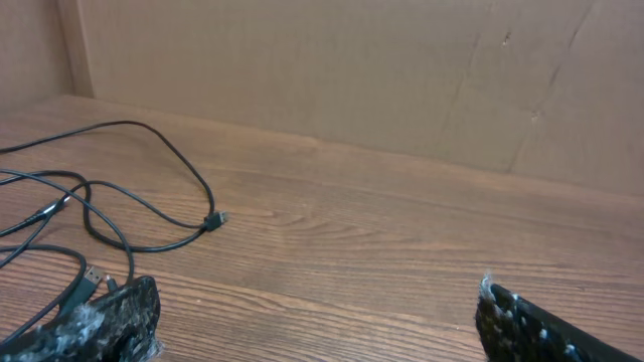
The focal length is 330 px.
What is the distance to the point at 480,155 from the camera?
614 mm

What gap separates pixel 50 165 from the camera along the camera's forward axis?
1.381ft

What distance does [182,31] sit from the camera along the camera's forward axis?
558mm

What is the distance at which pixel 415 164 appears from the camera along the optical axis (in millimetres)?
585

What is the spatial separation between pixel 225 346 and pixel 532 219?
0.456 meters

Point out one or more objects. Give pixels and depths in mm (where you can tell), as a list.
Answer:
- cardboard wall (351,69): 563 mm
- cables (111,217)

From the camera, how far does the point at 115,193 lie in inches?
15.34

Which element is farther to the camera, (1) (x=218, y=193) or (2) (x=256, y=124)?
(2) (x=256, y=124)

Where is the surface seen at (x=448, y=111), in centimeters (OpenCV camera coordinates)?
(22.3, -12.6, 58.1)

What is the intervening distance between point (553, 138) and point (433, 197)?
0.940ft

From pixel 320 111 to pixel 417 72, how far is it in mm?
180

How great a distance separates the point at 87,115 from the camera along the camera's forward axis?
565mm

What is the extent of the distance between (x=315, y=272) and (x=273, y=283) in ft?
0.147

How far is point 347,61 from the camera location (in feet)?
1.830

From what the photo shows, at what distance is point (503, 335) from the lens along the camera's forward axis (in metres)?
0.082

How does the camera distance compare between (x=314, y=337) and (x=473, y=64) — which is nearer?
(x=314, y=337)

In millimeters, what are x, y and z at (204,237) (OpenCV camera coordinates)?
(-126, 60, 348)

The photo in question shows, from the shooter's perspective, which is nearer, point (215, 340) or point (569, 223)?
point (215, 340)
